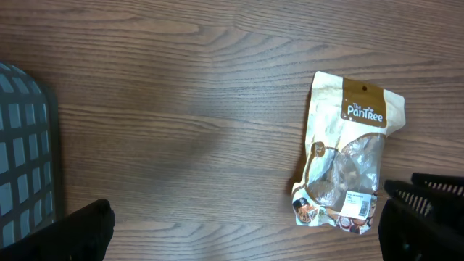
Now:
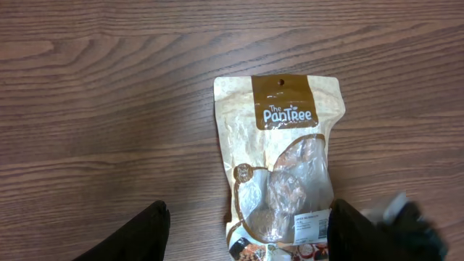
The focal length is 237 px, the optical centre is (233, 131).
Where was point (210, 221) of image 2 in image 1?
[278, 187]
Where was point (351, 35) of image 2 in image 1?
[418, 65]
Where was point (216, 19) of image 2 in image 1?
[319, 33]
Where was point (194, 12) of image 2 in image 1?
[305, 24]
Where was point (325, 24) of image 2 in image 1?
[400, 52]
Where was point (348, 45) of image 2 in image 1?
[413, 72]
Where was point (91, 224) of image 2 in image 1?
[192, 170]
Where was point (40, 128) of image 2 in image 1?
[174, 89]
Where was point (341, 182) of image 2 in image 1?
[382, 179]
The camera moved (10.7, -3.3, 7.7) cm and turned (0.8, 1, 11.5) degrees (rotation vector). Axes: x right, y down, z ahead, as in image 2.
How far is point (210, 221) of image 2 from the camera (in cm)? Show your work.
Match in image 1: (278, 187)
Lens distortion: small
Without the rotation = (278, 187) rotated by (-0.8, -1, -11.5) degrees = (284, 181)
Shift in x = 284 - 210 = 74 px
Pixels from centre = 284 - 233 = 51 px
Depth = (focal length * move right - pixels from centre * move ahead) / shift = (237 * 10.7 - 51 * 7.7) / 74 = (2535.9 - 392.7) / 74 = 2143.2 / 74 = 29.0 cm
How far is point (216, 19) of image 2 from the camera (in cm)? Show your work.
Match in image 1: (319, 33)
Lens distortion: small
Without the rotation = (319, 33) rotated by (-0.8, -1, -11.5) degrees = (293, 23)
Shift in x = 293 - 216 = 77 px
Pixels from centre = 293 - 233 = 60 px
Depth = (focal length * move right - pixels from centre * move ahead) / shift = (237 * 10.7 - 60 * 7.7) / 77 = (2535.9 - 462) / 77 = 2073.9 / 77 = 26.9 cm
